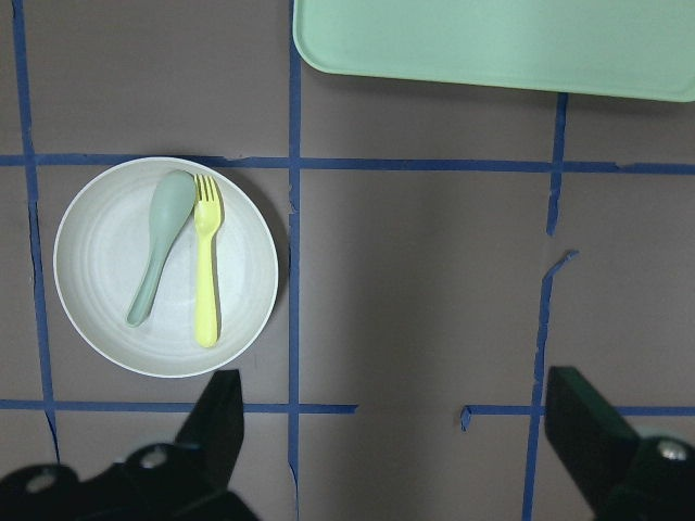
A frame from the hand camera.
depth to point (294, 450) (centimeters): 50.7
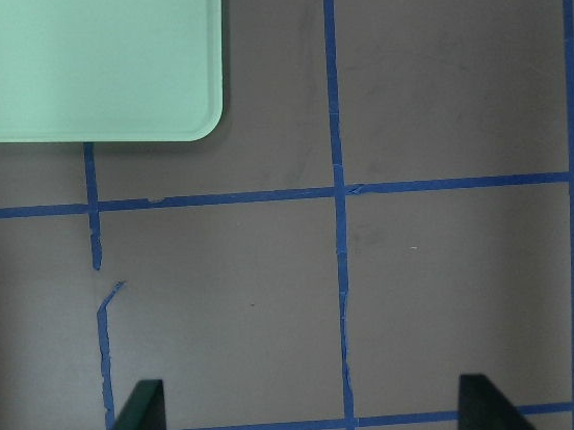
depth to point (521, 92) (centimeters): 48.3
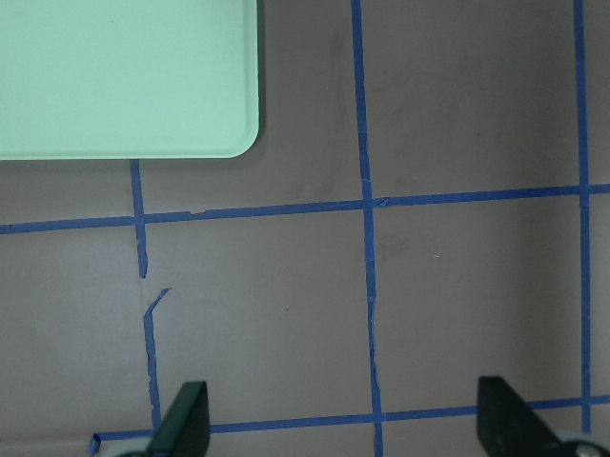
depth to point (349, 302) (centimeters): 48.2
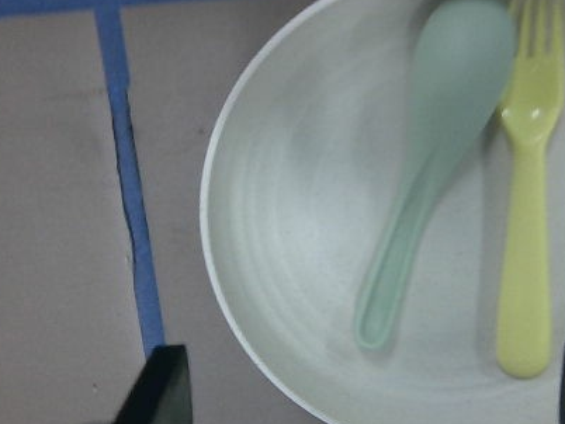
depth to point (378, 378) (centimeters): 29.4
